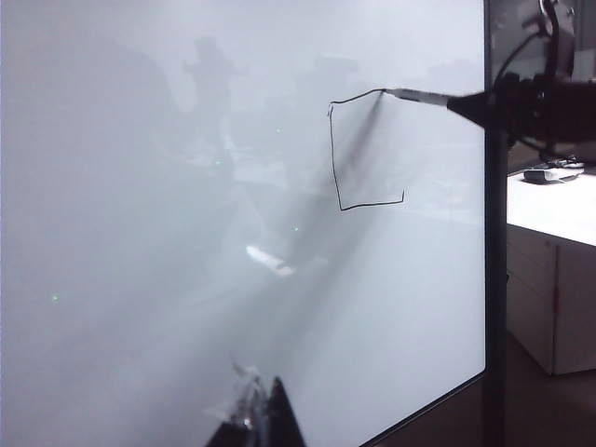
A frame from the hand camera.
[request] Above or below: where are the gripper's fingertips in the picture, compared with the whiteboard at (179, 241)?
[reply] In the picture, the gripper's fingertips are below the whiteboard at (179, 241).
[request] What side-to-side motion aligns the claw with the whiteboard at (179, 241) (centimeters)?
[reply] From here, 12.8 cm left.
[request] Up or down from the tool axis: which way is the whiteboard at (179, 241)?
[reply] The gripper should go down.
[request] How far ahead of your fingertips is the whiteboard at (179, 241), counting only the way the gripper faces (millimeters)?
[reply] I'd say 318 mm.
